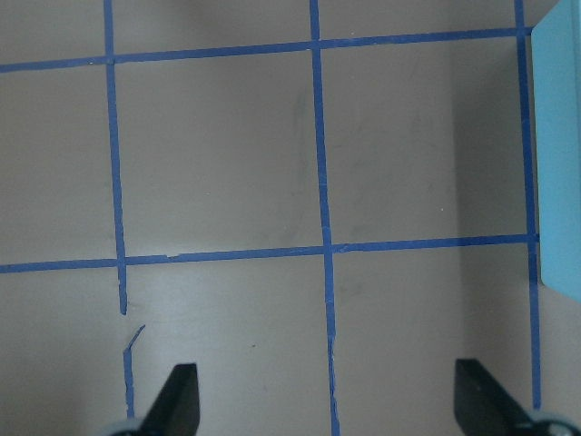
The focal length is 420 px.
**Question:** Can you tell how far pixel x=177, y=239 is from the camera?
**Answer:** 50.4 cm

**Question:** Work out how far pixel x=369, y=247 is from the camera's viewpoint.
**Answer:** 49.7 cm

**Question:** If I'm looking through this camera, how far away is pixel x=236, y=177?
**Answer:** 49.9 cm

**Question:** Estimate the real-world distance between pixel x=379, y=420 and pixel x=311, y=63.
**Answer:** 43.0 cm

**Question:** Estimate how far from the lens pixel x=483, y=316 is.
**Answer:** 49.6 cm

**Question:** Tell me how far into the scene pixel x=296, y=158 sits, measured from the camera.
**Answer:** 49.6 cm

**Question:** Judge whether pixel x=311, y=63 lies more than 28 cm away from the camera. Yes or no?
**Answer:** yes

